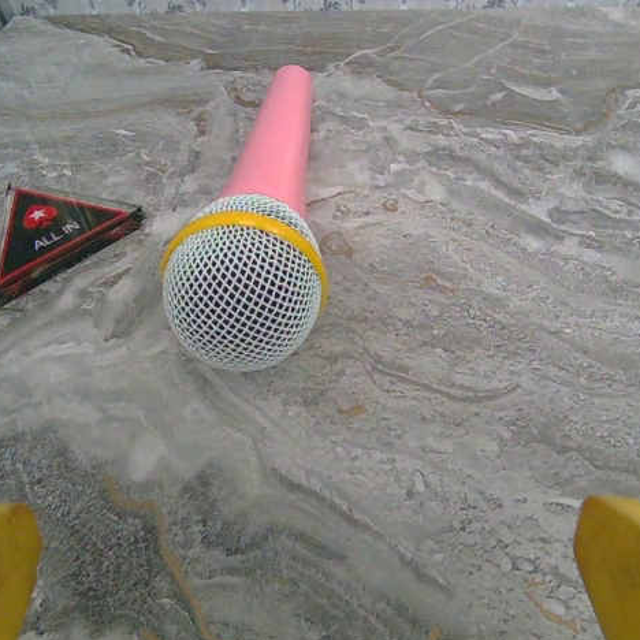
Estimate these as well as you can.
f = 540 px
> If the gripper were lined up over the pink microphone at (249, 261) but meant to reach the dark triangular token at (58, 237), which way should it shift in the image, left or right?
left
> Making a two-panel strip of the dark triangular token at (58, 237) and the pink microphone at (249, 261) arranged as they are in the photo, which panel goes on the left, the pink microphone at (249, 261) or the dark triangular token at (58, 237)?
the dark triangular token
